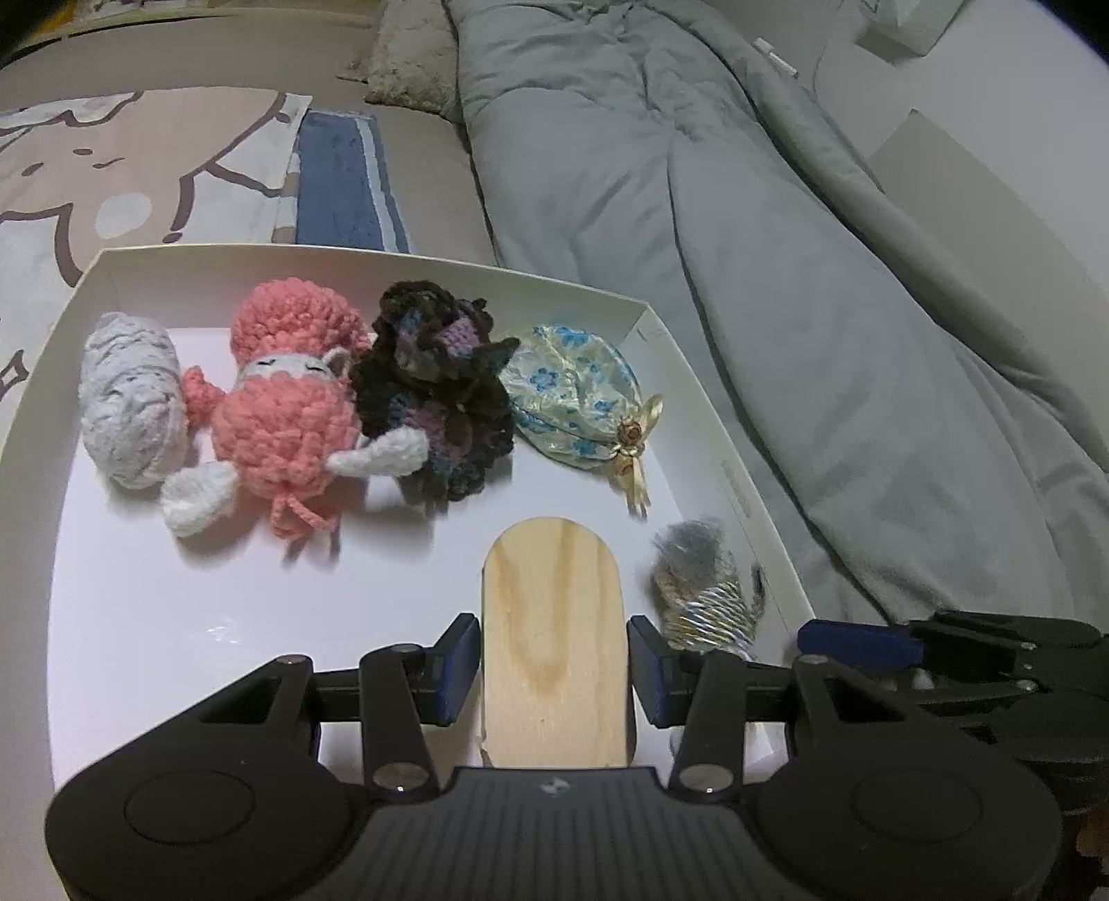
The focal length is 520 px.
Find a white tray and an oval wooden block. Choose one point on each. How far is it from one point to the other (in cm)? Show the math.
White tray: pixel (125, 624), depth ≈ 13.1 cm
Oval wooden block: pixel (552, 601), depth ≈ 14.6 cm
Offset across the image ≈ 15.1 cm
Depth offset = 14.6 − 13.1 = 1.5 cm
Straight-line distance = √(offset across the image² + depth offset²) = √(15.1² + 1.5²) = 15.2 cm
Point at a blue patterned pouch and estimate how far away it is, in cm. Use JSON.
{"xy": [572, 389], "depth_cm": 24.7}
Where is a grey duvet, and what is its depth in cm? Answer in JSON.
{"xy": [922, 464], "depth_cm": 21.3}
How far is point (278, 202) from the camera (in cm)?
26.5
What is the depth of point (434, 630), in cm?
18.9
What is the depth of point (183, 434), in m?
0.158
